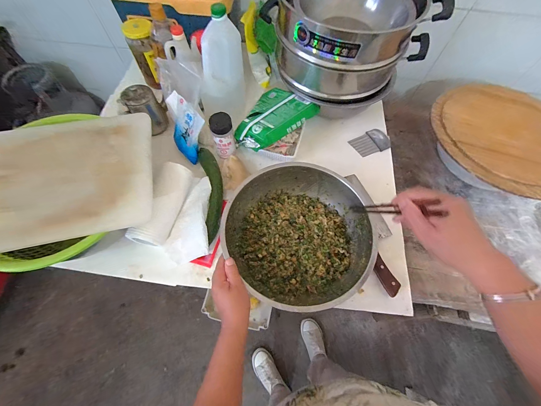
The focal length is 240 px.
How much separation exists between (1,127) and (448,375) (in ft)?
7.830

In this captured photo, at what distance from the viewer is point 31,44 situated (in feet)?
3.562

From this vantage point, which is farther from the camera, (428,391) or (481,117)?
(428,391)

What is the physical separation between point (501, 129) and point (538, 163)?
0.130 metres

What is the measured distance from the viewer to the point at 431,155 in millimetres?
831

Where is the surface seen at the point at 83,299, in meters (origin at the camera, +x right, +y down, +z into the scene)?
(-1.069, 0.550, 1.348)

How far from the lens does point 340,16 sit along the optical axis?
1.914 ft

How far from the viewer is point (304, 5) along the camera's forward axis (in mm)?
571

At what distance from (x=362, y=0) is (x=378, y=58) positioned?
148mm

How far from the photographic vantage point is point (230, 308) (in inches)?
15.42

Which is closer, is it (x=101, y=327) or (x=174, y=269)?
(x=174, y=269)

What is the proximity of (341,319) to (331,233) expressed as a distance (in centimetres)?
91.2

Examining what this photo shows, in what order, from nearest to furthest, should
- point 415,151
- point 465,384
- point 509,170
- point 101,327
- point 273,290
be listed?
point 273,290
point 509,170
point 415,151
point 465,384
point 101,327

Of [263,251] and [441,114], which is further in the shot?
[441,114]

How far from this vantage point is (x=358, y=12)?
604mm

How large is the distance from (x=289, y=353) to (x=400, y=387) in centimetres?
54.5

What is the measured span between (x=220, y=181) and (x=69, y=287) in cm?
139.0

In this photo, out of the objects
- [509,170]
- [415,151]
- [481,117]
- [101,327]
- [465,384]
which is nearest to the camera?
[509,170]

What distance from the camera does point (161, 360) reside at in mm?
1165

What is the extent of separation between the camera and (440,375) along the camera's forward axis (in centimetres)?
114.6

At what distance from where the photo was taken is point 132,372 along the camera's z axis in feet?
3.888

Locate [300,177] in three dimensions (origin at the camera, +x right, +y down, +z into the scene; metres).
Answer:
(0.074, -0.064, 0.590)

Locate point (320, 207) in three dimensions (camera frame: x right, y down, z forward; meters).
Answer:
(0.121, 0.010, 0.575)
